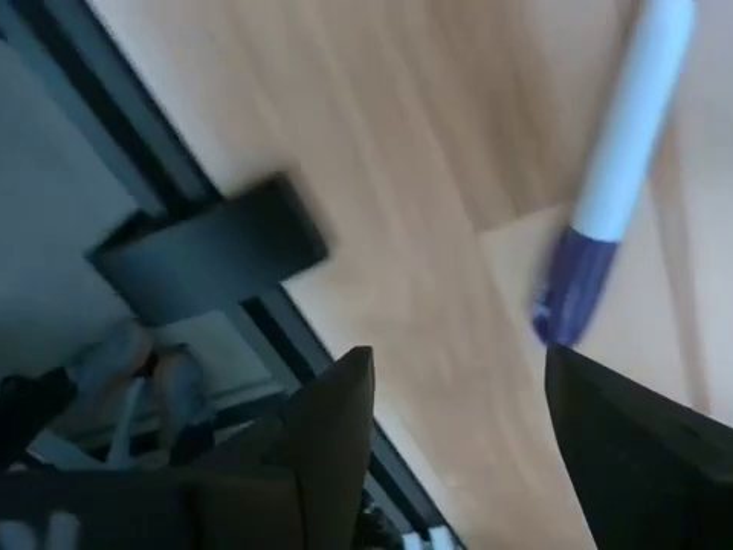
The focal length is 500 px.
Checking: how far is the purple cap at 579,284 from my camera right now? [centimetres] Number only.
12
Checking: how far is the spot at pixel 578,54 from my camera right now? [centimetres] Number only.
10
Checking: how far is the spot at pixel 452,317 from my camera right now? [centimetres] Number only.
14
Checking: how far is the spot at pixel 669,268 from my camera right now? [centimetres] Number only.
12
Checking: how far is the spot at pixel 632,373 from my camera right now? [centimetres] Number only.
14
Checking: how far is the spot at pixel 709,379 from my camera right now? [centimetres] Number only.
14
